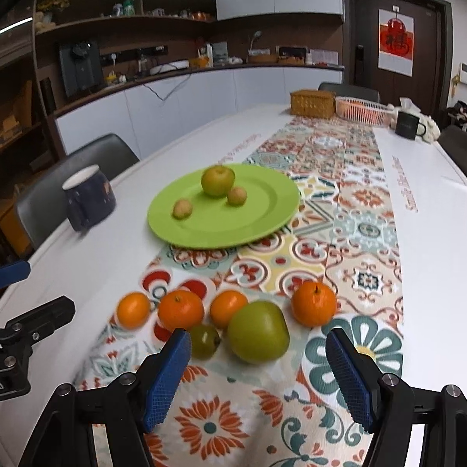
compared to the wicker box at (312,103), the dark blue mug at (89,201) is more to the left in this shot.
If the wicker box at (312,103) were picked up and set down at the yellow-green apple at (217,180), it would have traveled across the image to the left.
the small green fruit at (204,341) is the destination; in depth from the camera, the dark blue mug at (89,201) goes closer
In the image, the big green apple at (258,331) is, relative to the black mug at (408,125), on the left.
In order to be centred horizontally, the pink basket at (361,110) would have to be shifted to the left.
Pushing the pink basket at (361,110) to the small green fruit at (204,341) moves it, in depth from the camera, closer
